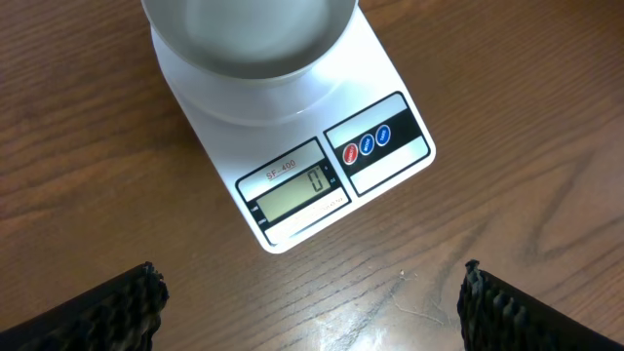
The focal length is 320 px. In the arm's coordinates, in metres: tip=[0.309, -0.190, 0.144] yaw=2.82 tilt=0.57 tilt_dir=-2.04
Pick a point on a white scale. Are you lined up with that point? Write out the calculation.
White scale: at (315, 140)
Where the gripper would land: (295, 243)
Offset right in the picture ≈ 0.013 m
Offset up in the picture ≈ 0.074 m
Picture right, in the arm's axes = (cos(yaw), sin(yaw)) = (cos(2.82), sin(2.82)) = (-0.949, 0.316)
Picture up, in the arm's axes = (-sin(yaw), cos(yaw)) = (-0.316, -0.949)
Move = offset right × picture right + offset up × picture up = 0.013 × (-0.949, 0.316) + 0.074 × (-0.316, -0.949) = (-0.036, -0.066) m
Target = tip + move = (0.309, -0.190) + (-0.036, -0.066) = (0.273, -0.256) m
Distance to move = √((-0.036)² + (-0.066)²) = 0.075 m
Lined up (within 0.02 m)? 0.075 ≥ 0.02, so no
